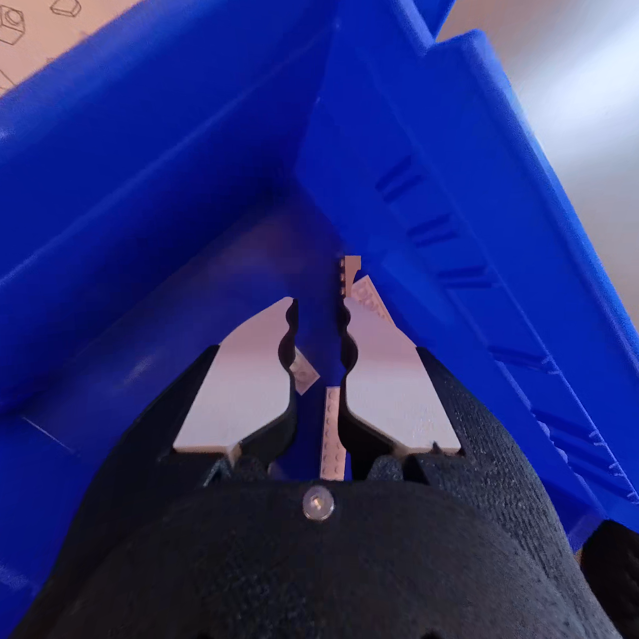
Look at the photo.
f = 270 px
Q1. With the spot at <169, 342> as zero, what's the depth of the spot at <602, 261>? Tell me briefly.
A1. Roughly 2.7 inches.

Q2. With the spot at <277, 28> as zero, what's the depth of the spot at <234, 266>? Tell me briefly.
A2. Roughly 3.3 inches.

Q3. With the spot at <425, 53> as zero, what's the depth of the spot at <66, 33>? Tell me briefly.
A3. Roughly 1.1 inches.

Q4. Can you estimate how far the spot at <425, 53> is from the spot at <234, 266>? Tell me briefly.
A4. Best guess: 4.5 inches.

Q5. what is distance between the spot at <78, 18> and the spot at <66, 33>
Tell me briefly.
A5. About 0.3 inches apart.

Q6. How far apart are the spot at <169, 342> and the spot at <602, 261> in real space, point to point? Tell me briefly.
A6. About 12.4 inches apart.

Q7. How far away does the spot at <78, 18> sit from the point where this was shot? Tell me briefly.
A7. Roughly 3.7 inches.

